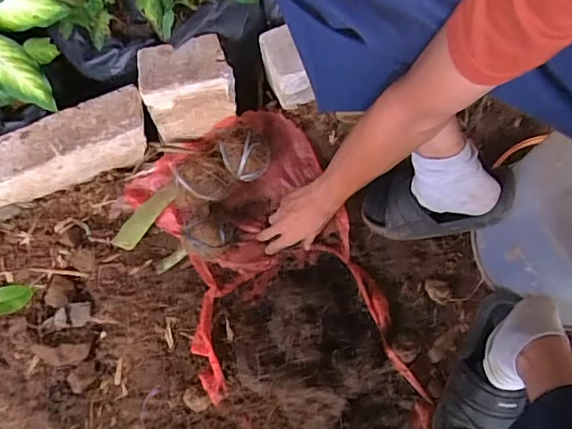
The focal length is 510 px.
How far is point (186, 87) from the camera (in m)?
0.776
